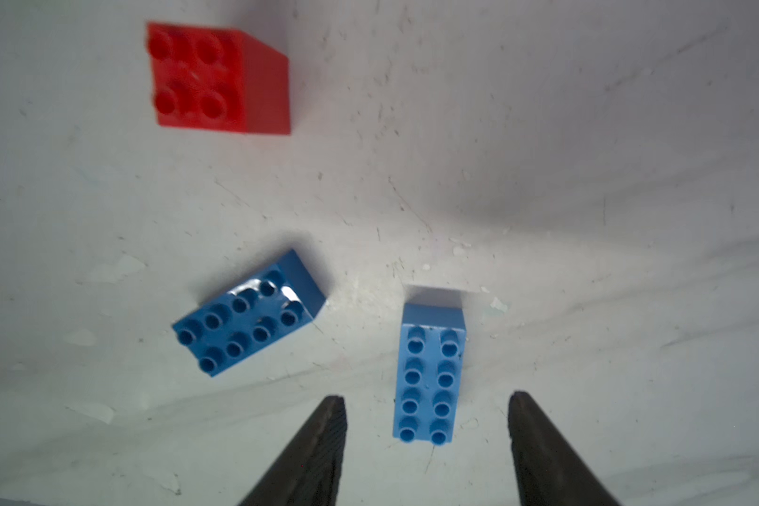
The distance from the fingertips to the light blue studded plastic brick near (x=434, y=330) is six centimetres.
